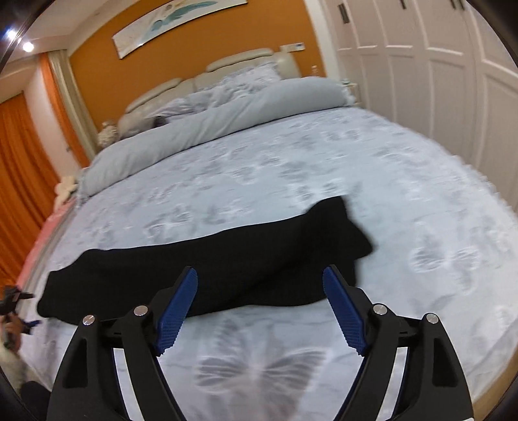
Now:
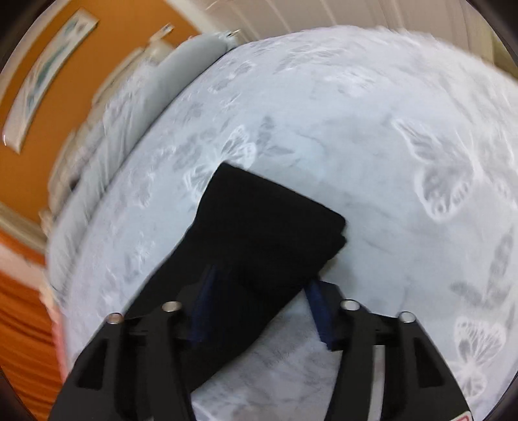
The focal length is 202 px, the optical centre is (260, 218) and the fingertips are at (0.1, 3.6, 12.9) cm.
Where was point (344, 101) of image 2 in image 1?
[401, 199]
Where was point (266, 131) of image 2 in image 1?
[356, 191]
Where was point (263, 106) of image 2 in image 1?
[358, 175]
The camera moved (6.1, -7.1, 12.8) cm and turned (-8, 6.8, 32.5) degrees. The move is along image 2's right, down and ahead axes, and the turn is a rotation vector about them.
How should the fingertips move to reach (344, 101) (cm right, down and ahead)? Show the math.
In image 1: (401, 199)
Lens distortion: too large to triangulate
Depth by eye ≈ 16.3 cm
Right of the camera ≈ 8.4 cm
Down from the camera ≈ -11.5 cm
Offset = (right, down, depth) − fingertips = (8.4, -11.5, 16.3) − (0.1, 3.6, 12.9) = (8.3, -15.1, 3.4) cm
Would the fingertips close on that exact spot? no
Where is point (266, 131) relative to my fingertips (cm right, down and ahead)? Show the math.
In image 1: (356, 191)
Lens distortion: too large to triangulate
Depth by eye ≈ 20.4 cm
Right of the camera ≈ 0.7 cm
Down from the camera ≈ -9.3 cm
Offset = (right, down, depth) − fingertips = (0.7, -9.3, 20.4) − (0.1, 3.6, 12.9) = (0.6, -12.9, 7.5) cm
Would the fingertips close on that exact spot? no
